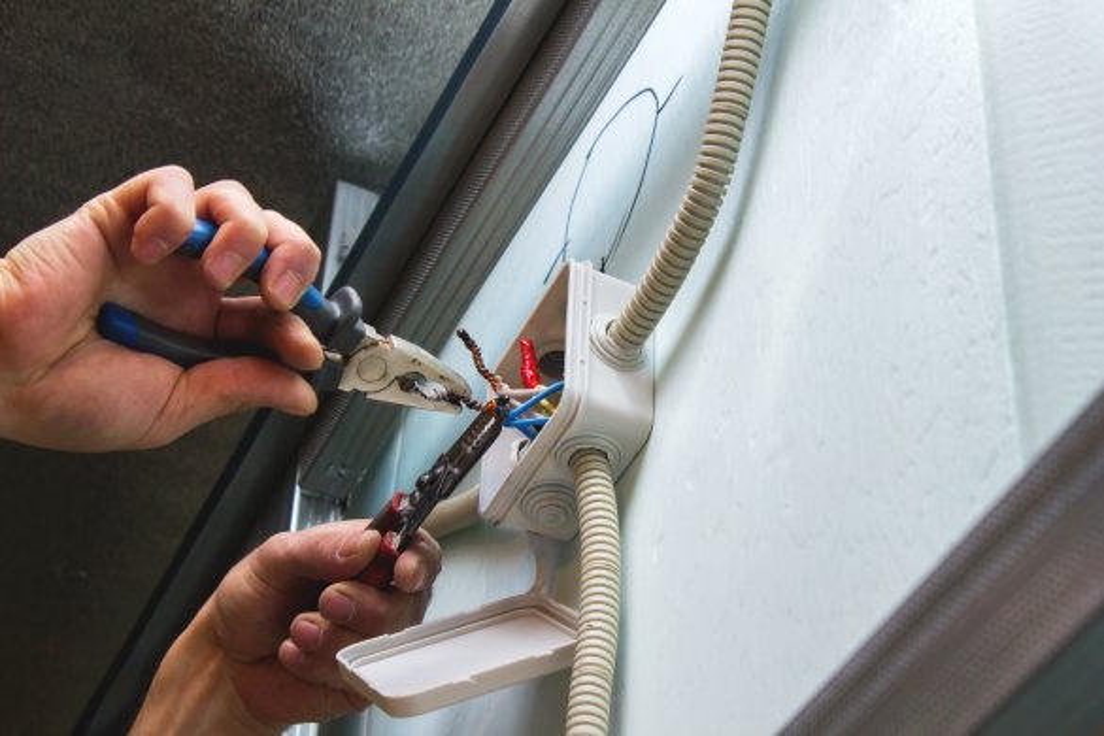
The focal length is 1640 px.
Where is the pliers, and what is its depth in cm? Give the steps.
Location: (327, 325)
Edge pixels: (108, 302), (467, 382)
Apparent size = sqrt((467 - 108)^2 + (382 - 302)^2) = 368 px
Physical size ≈ 15.3 cm
Distance = focal length * physical size / apparent size = 1640 * 15.3 / 368 = 68.2 cm
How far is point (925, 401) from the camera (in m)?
0.461
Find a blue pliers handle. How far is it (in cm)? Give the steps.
Location: (197, 350)
Edge pixels: (97, 323), (359, 314)
Apparent size = sqrt((359 - 97)^2 + (323 - 314)^2) = 262 px
Physical size ≈ 10.7 cm
Distance = focal length * physical size / apparent size = 1640 * 10.7 / 262 = 67.0 cm
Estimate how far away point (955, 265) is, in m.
0.465
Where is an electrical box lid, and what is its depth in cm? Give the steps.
Location: (463, 655)
Edge pixels: (348, 682), (576, 623)
Apparent size = sqrt((576 - 348)^2 + (682 - 623)^2) = 236 px
Physical size ≈ 8.5 cm
Distance = focal length * physical size / apparent size = 1640 * 8.5 / 236 = 59.1 cm
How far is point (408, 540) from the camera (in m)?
0.681
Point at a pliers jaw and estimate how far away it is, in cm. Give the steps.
Location: (402, 374)
Edge pixels: (346, 357), (470, 395)
Apparent size = sqrt((470 - 346)^2 + (395 - 357)^2) = 130 px
Physical size ≈ 5.5 cm
Distance = focal length * physical size / apparent size = 1640 * 5.5 / 130 = 69.4 cm
